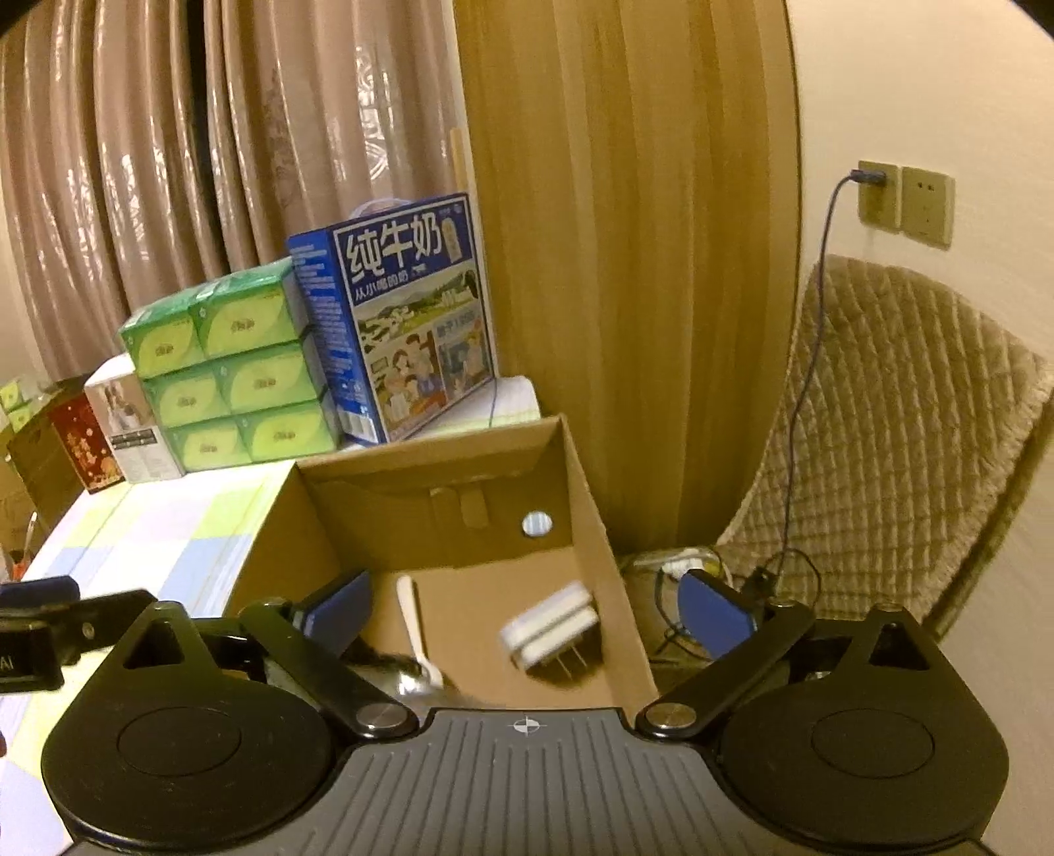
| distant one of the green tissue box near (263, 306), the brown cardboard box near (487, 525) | green tissue box |
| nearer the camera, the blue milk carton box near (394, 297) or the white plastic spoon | white plastic spoon |
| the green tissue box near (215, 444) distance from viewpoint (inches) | 23 |
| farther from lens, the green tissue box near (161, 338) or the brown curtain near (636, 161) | brown curtain |
